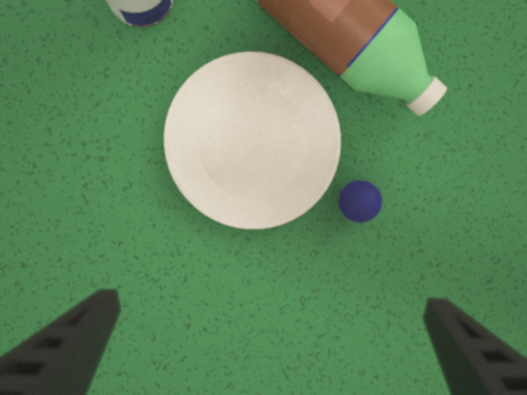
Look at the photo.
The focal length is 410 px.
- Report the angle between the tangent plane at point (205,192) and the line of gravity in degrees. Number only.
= 68
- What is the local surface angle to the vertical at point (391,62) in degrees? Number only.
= 52
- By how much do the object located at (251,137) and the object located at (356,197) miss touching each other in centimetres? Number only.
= 1.1
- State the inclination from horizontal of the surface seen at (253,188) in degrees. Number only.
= 0
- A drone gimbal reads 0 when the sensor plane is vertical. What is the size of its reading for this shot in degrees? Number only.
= 84
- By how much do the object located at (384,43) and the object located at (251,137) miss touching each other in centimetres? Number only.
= 1.4
